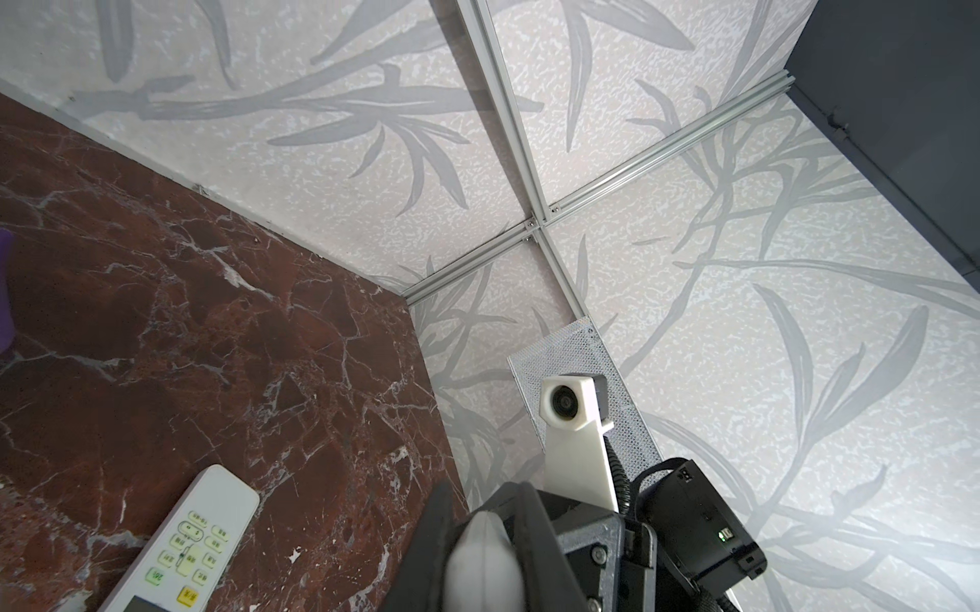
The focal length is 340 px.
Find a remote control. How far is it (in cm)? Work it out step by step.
Pixel: (175, 572)
Opposite edges: (154, 534), (218, 580)
Span in pixels = sqrt((218 - 154)^2 + (580 - 534)^2) = 79 px
Actual span ≈ 5.6 cm
Depth = focal length * actual span / span in pixels = 340 * 5.6 / 79 = 24.1 cm
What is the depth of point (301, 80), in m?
0.398
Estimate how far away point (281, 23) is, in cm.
34.9
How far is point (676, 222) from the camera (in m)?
0.740
